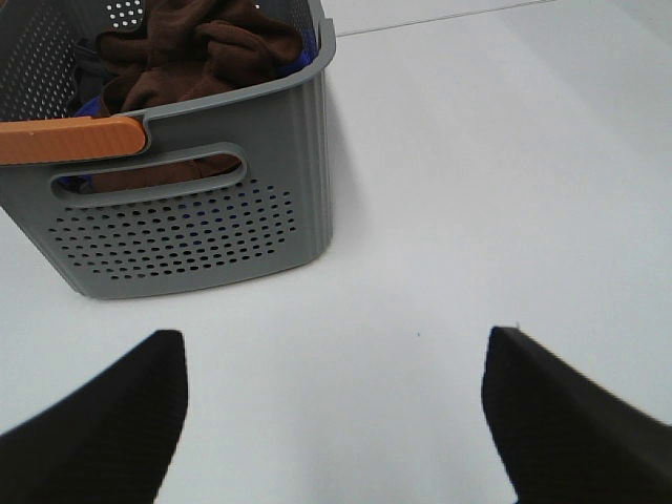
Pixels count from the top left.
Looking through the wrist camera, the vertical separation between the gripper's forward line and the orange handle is 1.7 cm up.
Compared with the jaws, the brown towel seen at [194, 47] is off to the left.
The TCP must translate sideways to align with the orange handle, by 13.8 cm left.
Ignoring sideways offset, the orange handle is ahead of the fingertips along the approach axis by 18.5 cm.
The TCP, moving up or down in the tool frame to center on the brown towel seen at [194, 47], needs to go 5.9 cm up.
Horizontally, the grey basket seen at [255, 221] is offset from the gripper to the left.
